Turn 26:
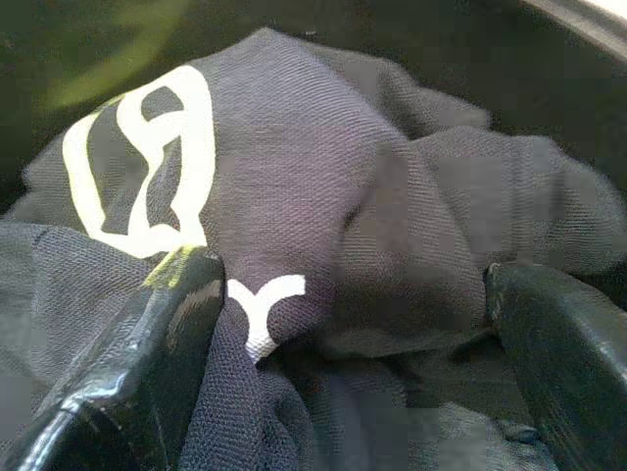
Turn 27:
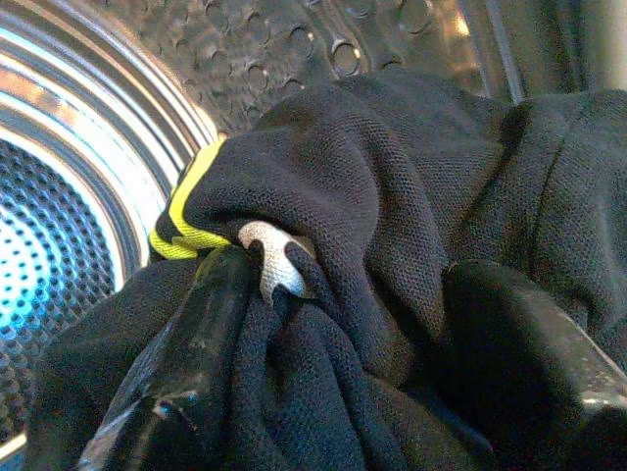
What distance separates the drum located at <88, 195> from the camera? 17.5 inches.
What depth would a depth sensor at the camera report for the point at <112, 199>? 18.0 inches.
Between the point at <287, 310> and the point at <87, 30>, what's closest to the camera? The point at <287, 310>.
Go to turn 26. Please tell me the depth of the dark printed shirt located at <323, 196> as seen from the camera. 3.8 inches.
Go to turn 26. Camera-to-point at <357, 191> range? 3.8 inches.
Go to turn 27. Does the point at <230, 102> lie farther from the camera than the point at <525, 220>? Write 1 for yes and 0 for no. 1
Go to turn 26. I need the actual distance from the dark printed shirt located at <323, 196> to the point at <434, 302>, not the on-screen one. 1.6 inches.
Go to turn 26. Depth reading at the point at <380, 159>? 3.9 inches.
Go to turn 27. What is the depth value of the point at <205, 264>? 3.6 inches.
